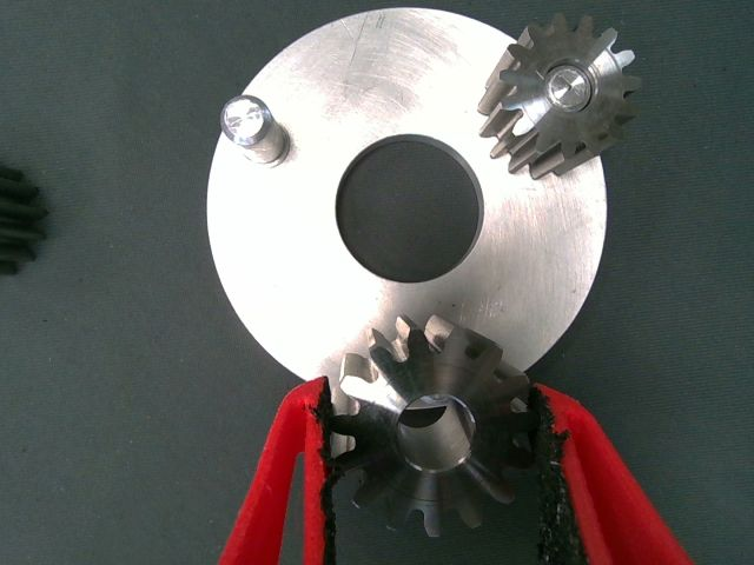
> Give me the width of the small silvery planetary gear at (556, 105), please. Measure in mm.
40 mm
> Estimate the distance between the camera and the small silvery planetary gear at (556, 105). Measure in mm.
128 mm
